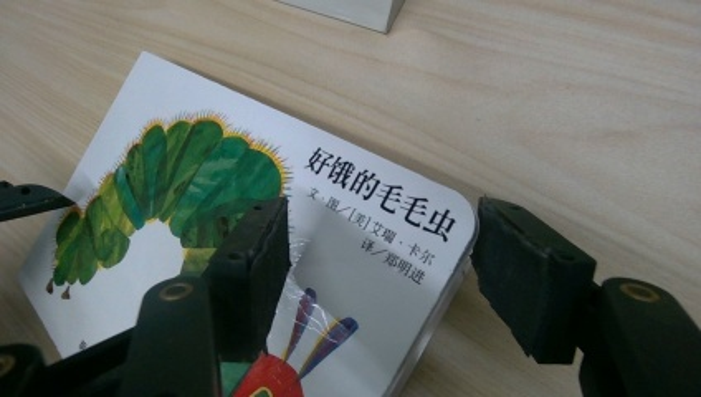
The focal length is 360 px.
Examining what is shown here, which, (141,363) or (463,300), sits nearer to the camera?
(141,363)

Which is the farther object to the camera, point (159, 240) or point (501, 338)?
point (159, 240)

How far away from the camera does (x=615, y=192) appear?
121 millimetres

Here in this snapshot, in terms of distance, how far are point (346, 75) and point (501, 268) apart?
10.9 centimetres

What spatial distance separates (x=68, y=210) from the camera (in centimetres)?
17.8

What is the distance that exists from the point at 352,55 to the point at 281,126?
51mm

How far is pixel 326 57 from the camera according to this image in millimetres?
163

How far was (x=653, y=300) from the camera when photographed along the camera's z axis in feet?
0.21

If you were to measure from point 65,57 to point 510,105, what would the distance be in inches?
10.02

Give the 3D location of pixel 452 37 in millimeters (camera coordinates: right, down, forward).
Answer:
(42, -66, 148)

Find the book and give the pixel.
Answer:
(248,205)

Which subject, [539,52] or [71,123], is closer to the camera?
[539,52]

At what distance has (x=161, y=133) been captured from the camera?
16.8 centimetres

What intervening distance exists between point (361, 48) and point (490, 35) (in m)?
0.05

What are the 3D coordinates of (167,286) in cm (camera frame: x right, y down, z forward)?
(-3.4, 1.7, 6.7)

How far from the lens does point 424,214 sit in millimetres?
93

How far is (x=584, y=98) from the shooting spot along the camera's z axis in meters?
0.13

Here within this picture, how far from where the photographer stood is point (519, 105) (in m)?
0.14
